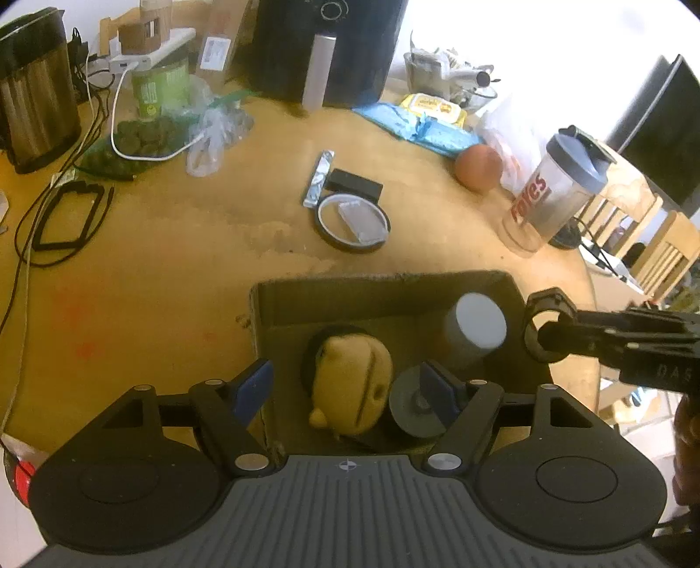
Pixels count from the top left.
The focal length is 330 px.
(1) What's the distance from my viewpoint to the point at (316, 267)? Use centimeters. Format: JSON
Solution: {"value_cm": 33}
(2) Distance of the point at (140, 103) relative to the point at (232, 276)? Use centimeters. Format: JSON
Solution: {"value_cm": 37}
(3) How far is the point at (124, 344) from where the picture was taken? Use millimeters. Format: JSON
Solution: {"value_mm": 241}
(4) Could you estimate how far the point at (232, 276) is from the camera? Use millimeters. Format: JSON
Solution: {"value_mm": 303}
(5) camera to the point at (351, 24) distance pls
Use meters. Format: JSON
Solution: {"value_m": 0.38}
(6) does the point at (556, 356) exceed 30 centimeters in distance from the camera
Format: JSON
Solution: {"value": false}
